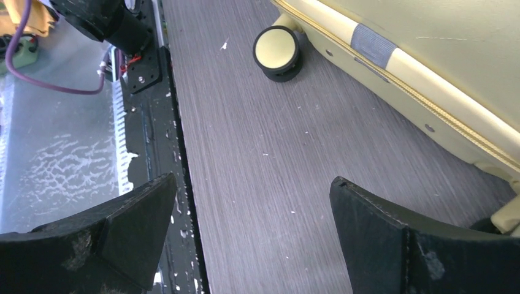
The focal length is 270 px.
Would a block dropped immediately to the image-left of the caster wheel at (276, 55) crowd the space between the caster wheel at (276, 55) and the luggage at (427, 50)? no
Which of the caster wheel at (276, 55) or the luggage at (427, 50) could the wrist camera touch with a shorter straight move? the luggage
Starting above the caster wheel at (276, 55), does the gripper need to move right in the image to reach the luggage at (427, 50)? yes
